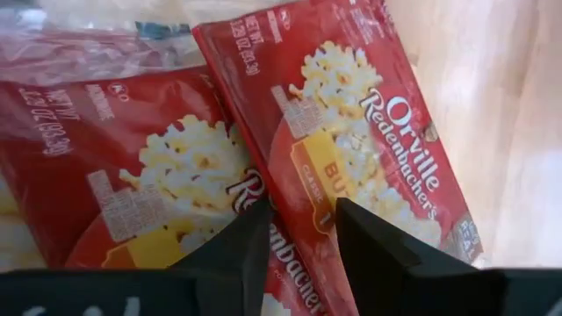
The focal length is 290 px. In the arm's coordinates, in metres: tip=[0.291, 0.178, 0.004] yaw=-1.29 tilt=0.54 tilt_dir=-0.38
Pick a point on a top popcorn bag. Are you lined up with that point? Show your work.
Top popcorn bag: at (299, 175)
Where the gripper would land: (307, 208)
Error right in the image ≈ -0.004 m
Error up in the image ≈ 0.013 m
Image right, in the arm's axes = (cos(yaw), sin(yaw)) = (cos(-1.29), sin(-1.29)) = (0.277, -0.961)
Image up, in the arm's axes = (-sin(yaw), cos(yaw)) = (0.961, 0.277)
Move = error right × image right + error up × image up = -0.004 × (0.277, -0.961) + 0.013 × (0.961, 0.277) = (0.011, 0.007) m
New position = tip + move = (0.291, 0.178) + (0.011, 0.007) = (0.302, 0.185) m
Distance to move = √(0.011² + 0.007²) = 0.013 m
Lined up (within 0.02 m)? 0.013 < 0.02, so yes
